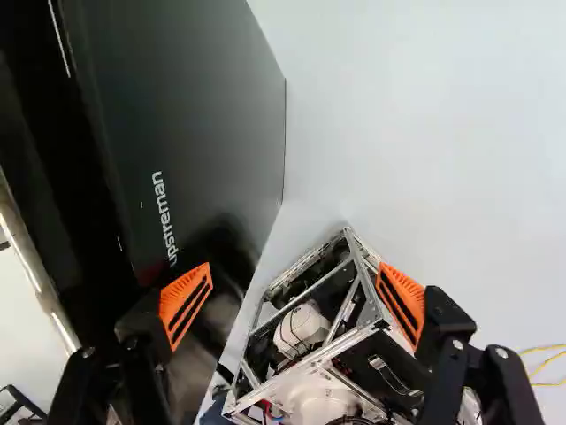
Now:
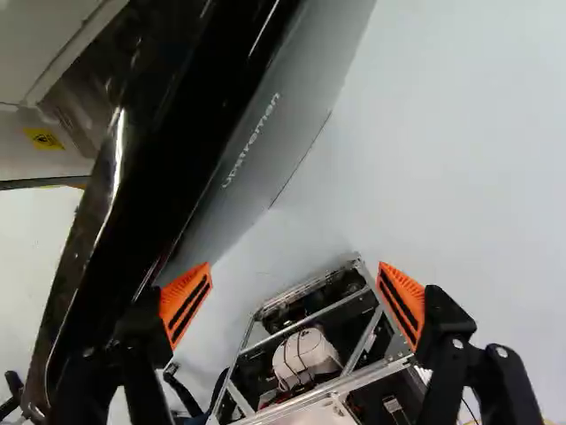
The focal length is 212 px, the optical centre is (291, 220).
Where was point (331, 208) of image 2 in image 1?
[310, 183]
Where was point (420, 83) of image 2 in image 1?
[373, 24]
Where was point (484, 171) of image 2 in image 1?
[464, 106]
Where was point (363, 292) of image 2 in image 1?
[346, 263]
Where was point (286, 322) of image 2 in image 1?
[290, 298]
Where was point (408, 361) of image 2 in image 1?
[376, 326]
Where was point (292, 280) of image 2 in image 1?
[290, 259]
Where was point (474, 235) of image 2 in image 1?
[464, 179]
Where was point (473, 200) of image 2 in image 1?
[457, 141]
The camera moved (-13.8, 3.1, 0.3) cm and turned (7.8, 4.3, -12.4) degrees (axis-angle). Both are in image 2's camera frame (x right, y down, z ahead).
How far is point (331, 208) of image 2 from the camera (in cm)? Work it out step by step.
Match in image 1: (310, 183)
Lens distortion: small
Without the rotation = (310, 183) rotated by (-7.8, -4.3, 12.4) degrees = (298, 215)
Parallax in x = 298 - 331 = -33 px
Pixels from centre = 298 - 291 = 7 px
Depth = (focal length * move right - pixels from centre * move ahead) / parallax = (212 * (-13.8) - 7 * 0.3) / (-33) = (-2925.6 - 2.1) / (-33) = -2927.7 / (-33) = 88.7 cm
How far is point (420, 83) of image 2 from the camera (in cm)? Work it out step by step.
Match in image 1: (373, 24)
Lens distortion: small
Without the rotation = (373, 24) rotated by (-7.8, -4.3, 12.4) degrees = (380, 93)
Parallax in x = 380 - 420 = -40 px
Pixels from centre = 380 - 291 = 89 px
Depth = (focal length * move right - pixels from centre * move ahead) / parallax = (212 * (-13.8) - 89 * 0.3) / (-40) = (-2925.6 - 26.7) / (-40) = -2952.3 / (-40) = 73.8 cm
